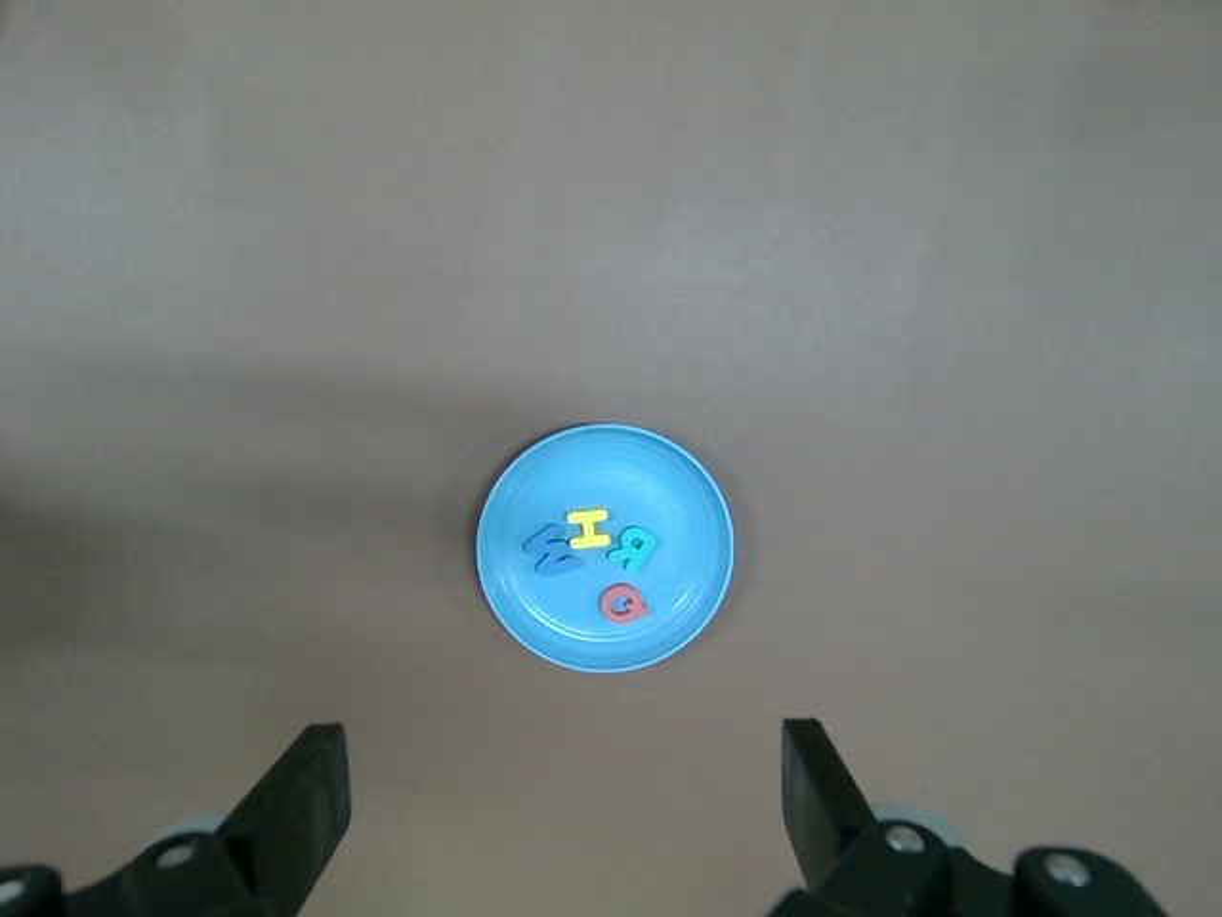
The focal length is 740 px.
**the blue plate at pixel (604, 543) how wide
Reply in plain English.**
For the blue plate at pixel (604, 543), the width is 195 millimetres.

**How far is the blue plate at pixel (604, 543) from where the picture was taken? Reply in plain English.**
Measured from the camera, the blue plate at pixel (604, 543) is 576 millimetres away.

